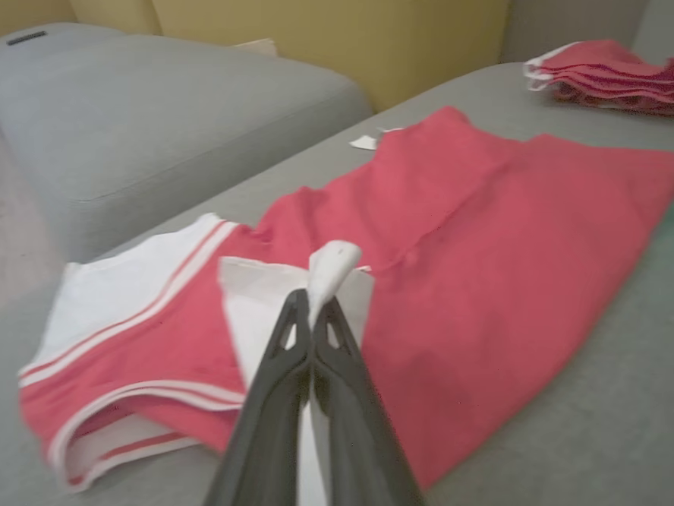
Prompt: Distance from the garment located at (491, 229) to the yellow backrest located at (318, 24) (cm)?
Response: 69 centimeters.

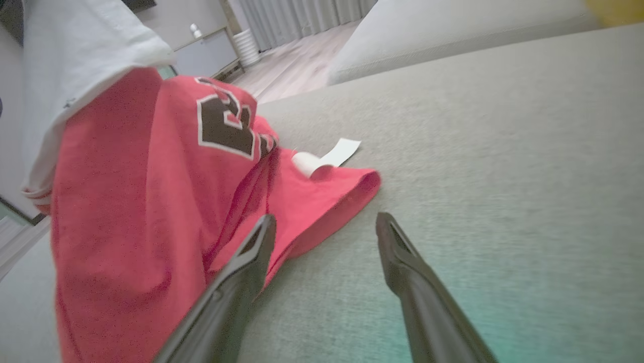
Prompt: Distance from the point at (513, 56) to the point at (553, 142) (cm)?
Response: 17 centimeters.

